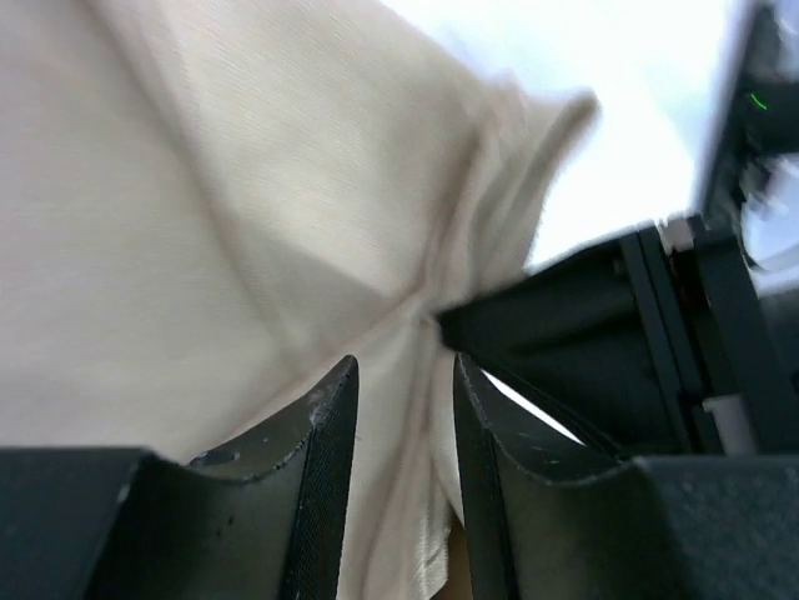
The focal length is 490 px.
lateral correction for the napkin seen at (251, 188) (cm; count right as positive): -4.4
tool tip to the napkin seen at (251, 188) along axis (cm): 3.7
